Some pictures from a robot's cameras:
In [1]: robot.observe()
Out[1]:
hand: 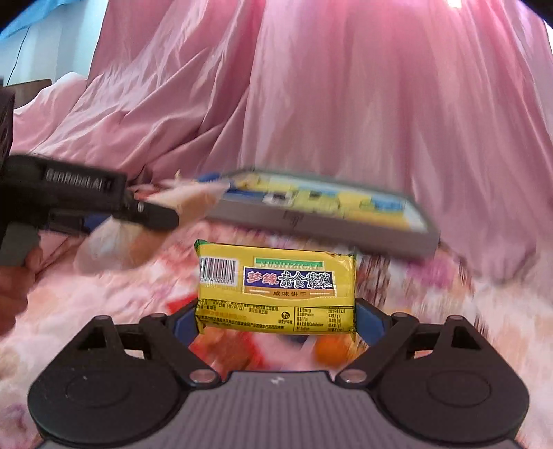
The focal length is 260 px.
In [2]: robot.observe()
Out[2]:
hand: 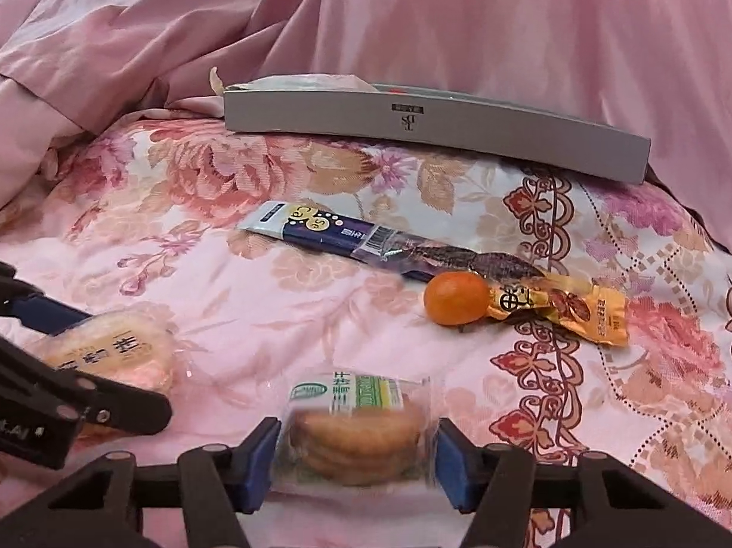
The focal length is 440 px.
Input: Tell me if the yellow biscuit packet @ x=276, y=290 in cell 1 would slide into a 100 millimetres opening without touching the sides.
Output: Yes
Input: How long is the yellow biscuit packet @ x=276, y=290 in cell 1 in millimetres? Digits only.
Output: 78
